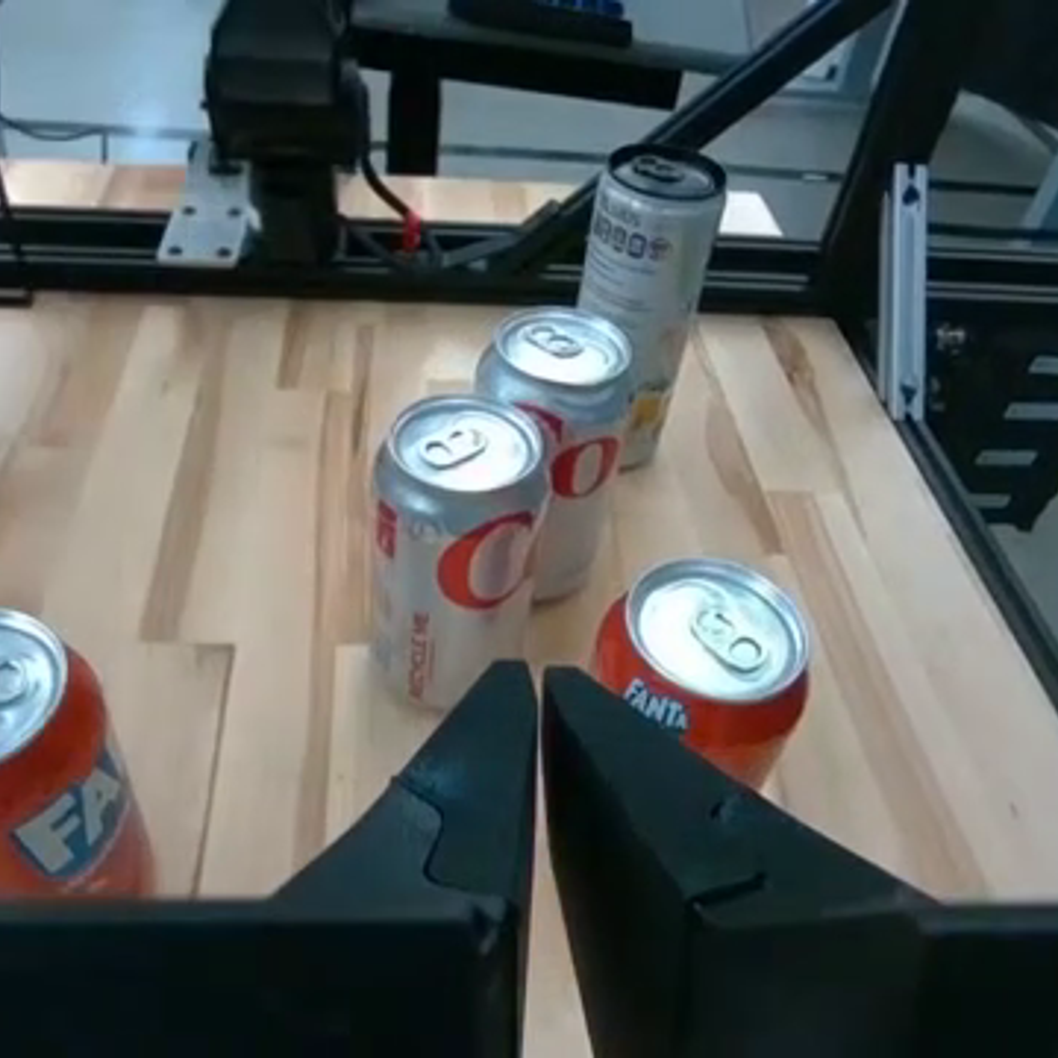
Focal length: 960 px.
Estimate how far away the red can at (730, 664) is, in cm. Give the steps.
Physical size ≈ 5.9 cm
Endpoints: (629, 594), (801, 713)
Apparent size = √((801 - 629)² + (713 - 594)²) = 209 px
Distance from the camera = focal length × physical size / apparent size = 960 × 5.9 / 209 = 27.1 cm
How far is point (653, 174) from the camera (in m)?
0.425
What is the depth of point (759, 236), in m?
0.663
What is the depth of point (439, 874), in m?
0.060
